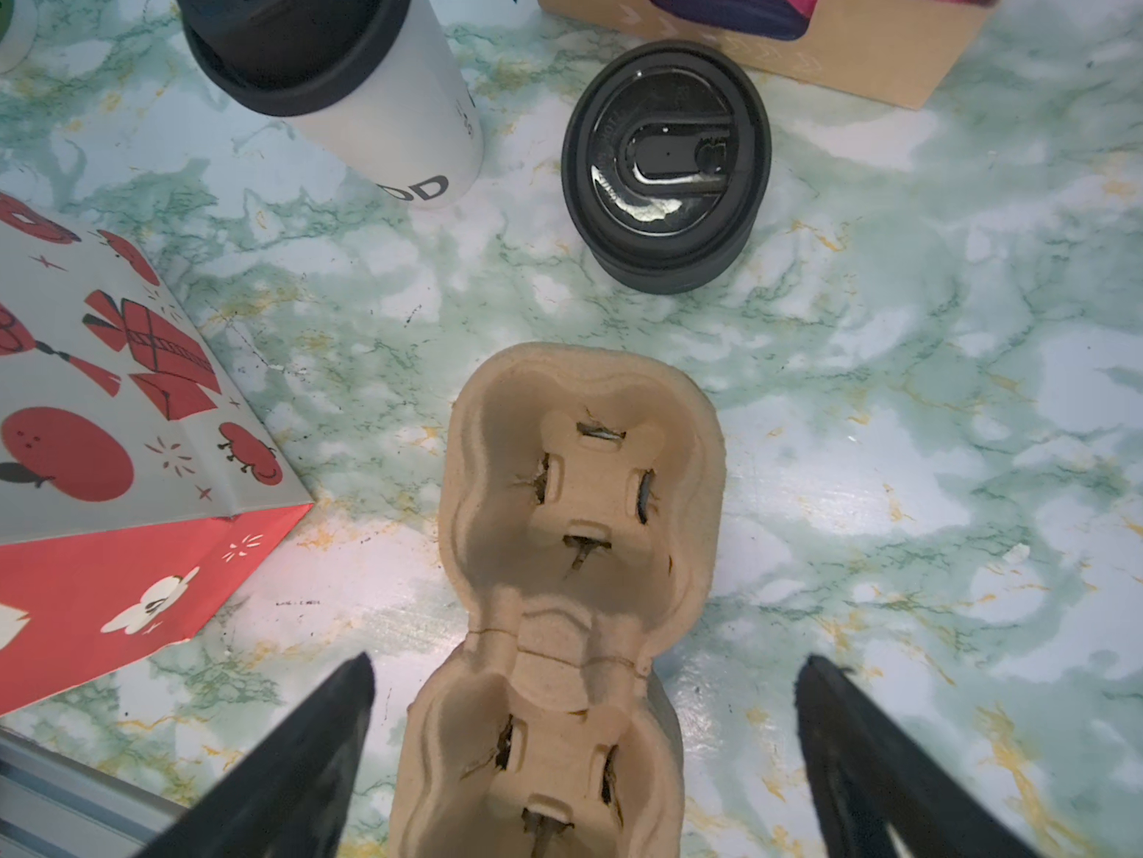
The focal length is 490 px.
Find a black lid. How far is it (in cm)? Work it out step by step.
Location: (666, 151)
Edges: (566, 131), (761, 199)
Size in the image = √((761 − 566)² + (199 − 131)²) = 207 px
Real size ≈ 8.5 cm
Depth = focal length × real size ÷ size in the image = 490 × 8.5 ÷ 207 = 20.1 cm
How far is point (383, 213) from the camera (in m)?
0.284
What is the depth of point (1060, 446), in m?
0.215
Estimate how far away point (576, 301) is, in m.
0.259
